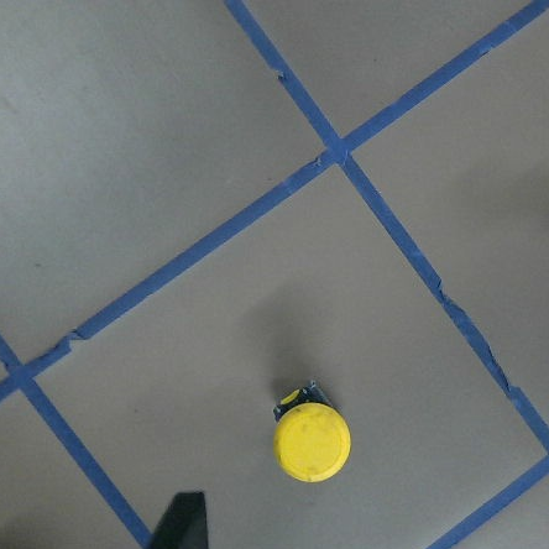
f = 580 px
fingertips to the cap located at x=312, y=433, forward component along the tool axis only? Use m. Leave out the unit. 0.120
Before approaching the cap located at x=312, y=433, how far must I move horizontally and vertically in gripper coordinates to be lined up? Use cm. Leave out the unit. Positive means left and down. (+2.3, +2.3)
